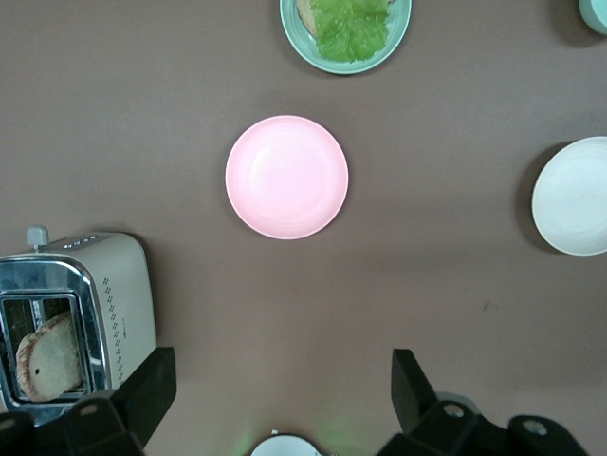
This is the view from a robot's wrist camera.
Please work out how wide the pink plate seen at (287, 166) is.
around 19.8 centimeters
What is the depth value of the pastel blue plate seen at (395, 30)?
around 56.6 centimeters
